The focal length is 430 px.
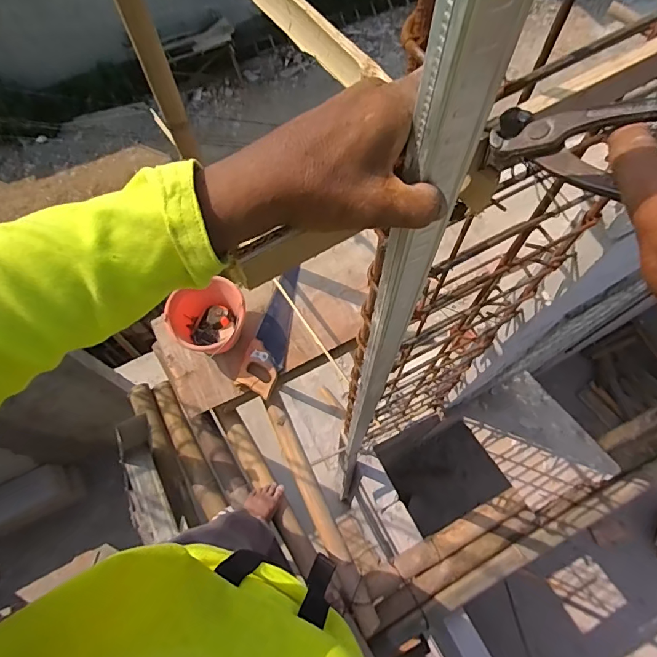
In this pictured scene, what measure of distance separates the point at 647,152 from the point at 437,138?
0.099 meters

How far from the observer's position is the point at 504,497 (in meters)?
1.395

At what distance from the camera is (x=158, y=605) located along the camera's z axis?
334 millimetres

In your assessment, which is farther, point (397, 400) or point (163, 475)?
point (163, 475)

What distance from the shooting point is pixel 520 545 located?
133.5 centimetres

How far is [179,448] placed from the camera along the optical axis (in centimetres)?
140.4

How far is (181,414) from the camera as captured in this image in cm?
145.0

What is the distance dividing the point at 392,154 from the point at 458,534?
140.3 cm

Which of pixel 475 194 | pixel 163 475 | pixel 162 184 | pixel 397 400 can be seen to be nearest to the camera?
pixel 162 184

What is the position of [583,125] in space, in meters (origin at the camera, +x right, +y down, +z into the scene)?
(0.143, -0.114, 0.239)

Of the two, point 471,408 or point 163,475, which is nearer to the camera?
point 163,475

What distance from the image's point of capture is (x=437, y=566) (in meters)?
1.312

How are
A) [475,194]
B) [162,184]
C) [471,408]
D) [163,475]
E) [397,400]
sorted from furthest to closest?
1. [471,408]
2. [163,475]
3. [397,400]
4. [475,194]
5. [162,184]

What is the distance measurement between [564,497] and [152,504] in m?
1.288

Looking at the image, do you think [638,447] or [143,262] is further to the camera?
[638,447]

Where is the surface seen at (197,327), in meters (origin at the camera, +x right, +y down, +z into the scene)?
(-0.447, -0.003, 1.460)

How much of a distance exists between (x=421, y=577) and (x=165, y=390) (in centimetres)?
103.2

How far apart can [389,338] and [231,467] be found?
108.5 centimetres

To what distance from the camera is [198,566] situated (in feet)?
1.267

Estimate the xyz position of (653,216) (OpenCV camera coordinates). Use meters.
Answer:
(0.141, -0.049, 0.185)

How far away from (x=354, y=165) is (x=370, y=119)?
2.3cm

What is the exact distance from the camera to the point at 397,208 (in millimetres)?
230

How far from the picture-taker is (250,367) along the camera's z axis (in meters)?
1.402
